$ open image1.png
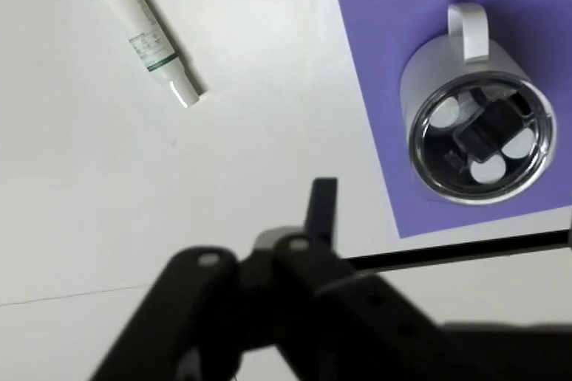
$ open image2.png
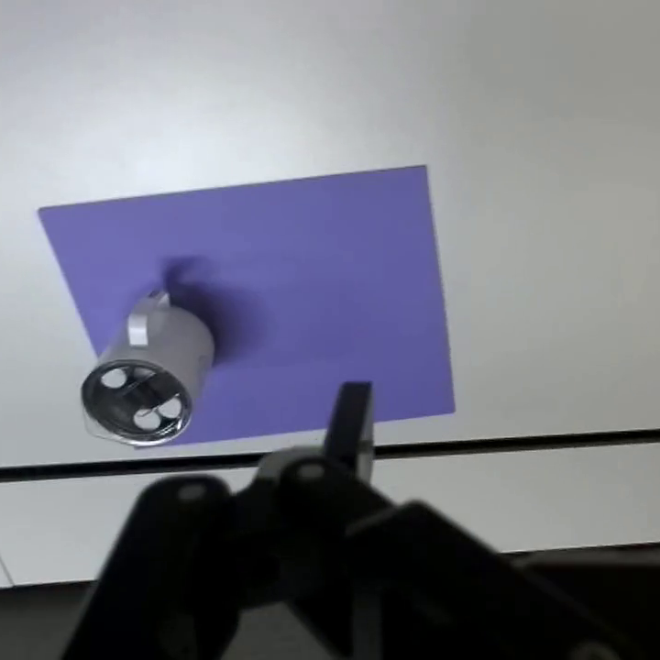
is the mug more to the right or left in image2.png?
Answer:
Left.
